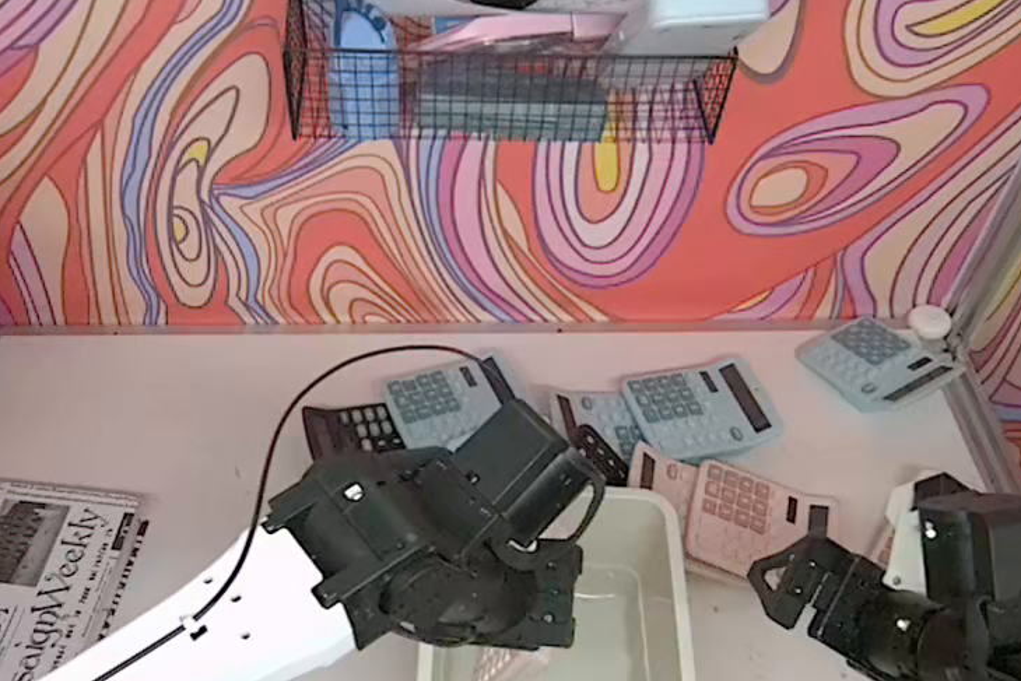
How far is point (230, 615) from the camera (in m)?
0.456
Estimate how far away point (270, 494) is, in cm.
49.2
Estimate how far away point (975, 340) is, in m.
1.256
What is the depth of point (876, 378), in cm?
115.6
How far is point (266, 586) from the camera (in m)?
0.461
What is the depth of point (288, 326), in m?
1.263
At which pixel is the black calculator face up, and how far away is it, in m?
(347, 432), 1.099 m
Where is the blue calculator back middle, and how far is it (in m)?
(705, 411), 1.110 m
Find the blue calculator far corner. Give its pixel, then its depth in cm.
(872, 364), 116.7 cm
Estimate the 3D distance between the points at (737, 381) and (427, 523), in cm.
74.5
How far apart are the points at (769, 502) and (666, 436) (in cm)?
12.6
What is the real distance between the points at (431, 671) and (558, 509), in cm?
30.0
